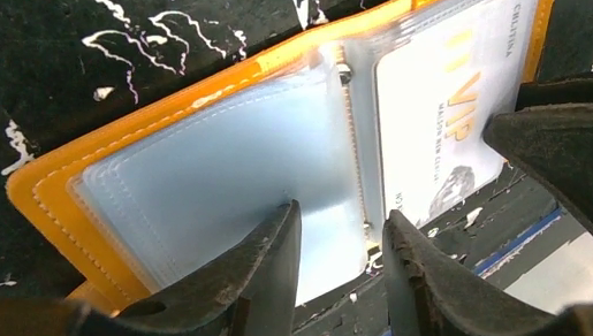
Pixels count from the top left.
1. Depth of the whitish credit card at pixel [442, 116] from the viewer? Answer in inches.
roughly 6 in
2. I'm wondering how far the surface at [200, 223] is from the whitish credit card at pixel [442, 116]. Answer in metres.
roughly 0.08 m
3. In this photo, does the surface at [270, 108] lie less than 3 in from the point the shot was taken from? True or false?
false
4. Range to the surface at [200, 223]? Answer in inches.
roughly 5 in
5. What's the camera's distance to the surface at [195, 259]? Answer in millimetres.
roughly 139 mm
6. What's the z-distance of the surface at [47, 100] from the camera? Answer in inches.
roughly 4 in
